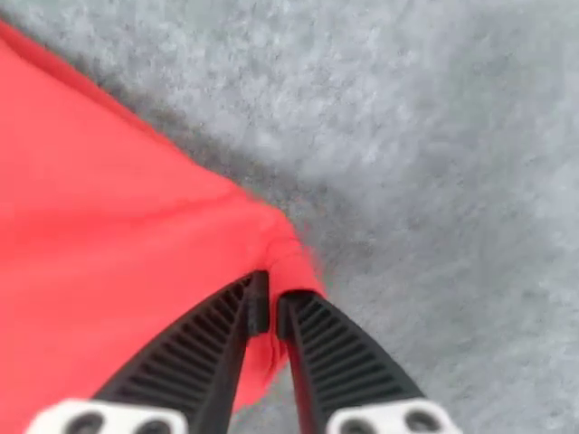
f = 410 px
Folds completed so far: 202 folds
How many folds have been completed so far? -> 202 folds
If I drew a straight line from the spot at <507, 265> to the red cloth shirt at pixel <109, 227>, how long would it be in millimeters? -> 176 millimeters.
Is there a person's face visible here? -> No, there isn't.
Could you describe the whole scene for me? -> Bright red fabric stretches in from the left over a mottled grey surface. Two black gripper fingers with white parts at their base reach up from the bottom and close on a corner of the cloth. The rest of the grey surface on the right looks bare.
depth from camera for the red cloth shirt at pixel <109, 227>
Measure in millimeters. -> 148 millimeters.
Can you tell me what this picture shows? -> A gripper with two dark fingers is pinching the edge of a bright red piece of fabric on a mottled grey surface.
